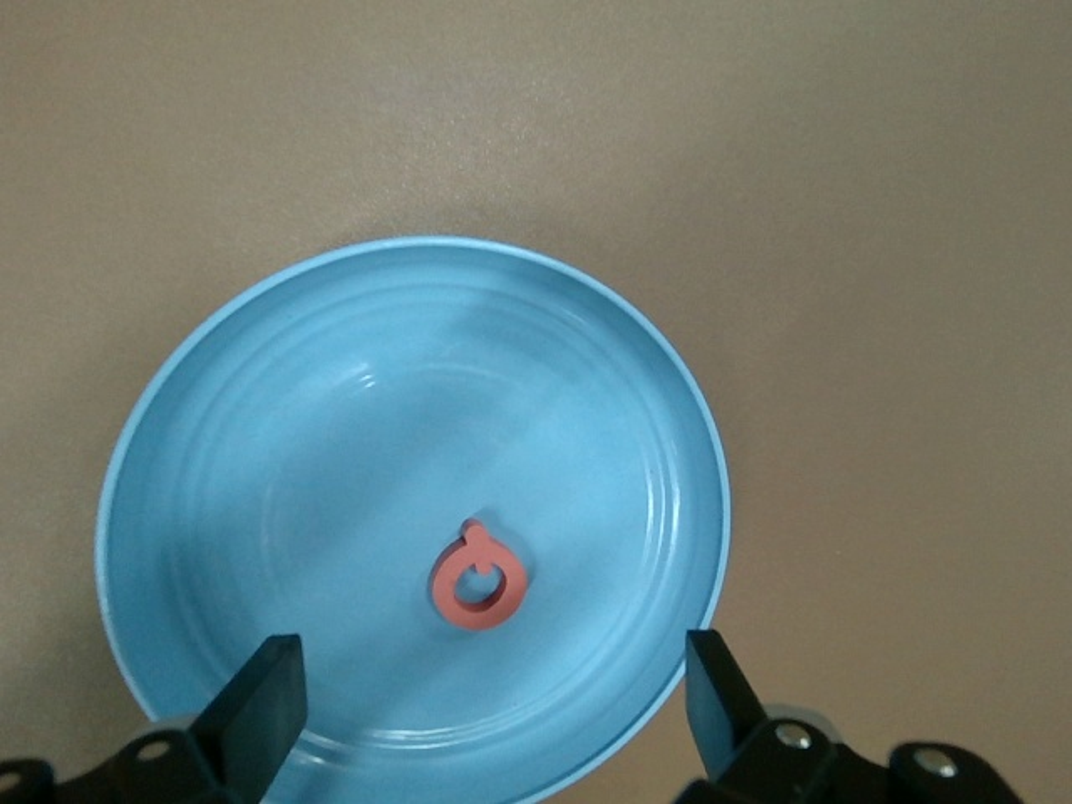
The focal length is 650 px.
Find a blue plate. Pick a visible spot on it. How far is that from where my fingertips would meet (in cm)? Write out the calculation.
Where the fingertips would meet: pixel (497, 640), depth ≈ 16.4 cm
Blue plate: pixel (302, 438), depth ≈ 21.0 cm
Forward = object depth − fingertip depth = 21.0 − 16.4 = 4.6 cm
Right of the fingertips ≈ -6.6 cm
Down from the fingertips ≈ -4.9 cm
Distance = √(forward² + right² + down²) = √(4.6² + (-6.6)² + (-4.9)²) = 9.4 cm
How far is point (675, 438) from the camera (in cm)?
23.0
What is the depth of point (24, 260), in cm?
18.9
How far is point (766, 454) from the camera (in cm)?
25.5
